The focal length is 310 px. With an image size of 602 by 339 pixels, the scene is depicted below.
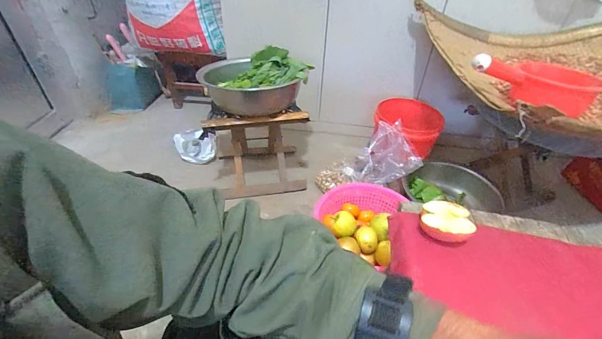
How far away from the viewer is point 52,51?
1.248 m

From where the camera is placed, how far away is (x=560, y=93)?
0.672m

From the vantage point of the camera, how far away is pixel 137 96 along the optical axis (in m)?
1.473

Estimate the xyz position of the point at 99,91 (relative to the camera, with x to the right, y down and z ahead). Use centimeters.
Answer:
(-89.6, -34.9, 136.6)

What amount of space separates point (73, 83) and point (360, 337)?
1.560m

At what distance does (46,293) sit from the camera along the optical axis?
0.559 feet

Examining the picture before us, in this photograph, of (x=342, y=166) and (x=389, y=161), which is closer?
(x=389, y=161)

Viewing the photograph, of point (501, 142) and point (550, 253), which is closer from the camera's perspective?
point (550, 253)

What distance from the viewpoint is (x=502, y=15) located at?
43.45 inches

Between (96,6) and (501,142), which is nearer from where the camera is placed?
(501,142)

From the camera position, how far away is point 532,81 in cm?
69.0

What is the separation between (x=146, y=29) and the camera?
1.302 meters

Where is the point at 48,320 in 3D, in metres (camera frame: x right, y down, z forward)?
(-0.139, 0.083, 0.168)

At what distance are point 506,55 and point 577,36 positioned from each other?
0.226 meters

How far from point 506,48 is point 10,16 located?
1.782 m

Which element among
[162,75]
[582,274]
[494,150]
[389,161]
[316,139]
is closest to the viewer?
[582,274]

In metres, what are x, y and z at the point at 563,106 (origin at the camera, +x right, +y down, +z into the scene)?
(0.584, -0.140, 0.681)

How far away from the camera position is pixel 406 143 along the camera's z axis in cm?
98.6

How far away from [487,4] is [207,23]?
1049 millimetres

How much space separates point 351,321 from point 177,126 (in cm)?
143.0

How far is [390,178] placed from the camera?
100.3 cm

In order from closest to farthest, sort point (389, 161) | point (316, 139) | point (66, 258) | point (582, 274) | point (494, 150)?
point (66, 258), point (582, 274), point (389, 161), point (494, 150), point (316, 139)

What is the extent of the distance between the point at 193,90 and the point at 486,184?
1.333 meters
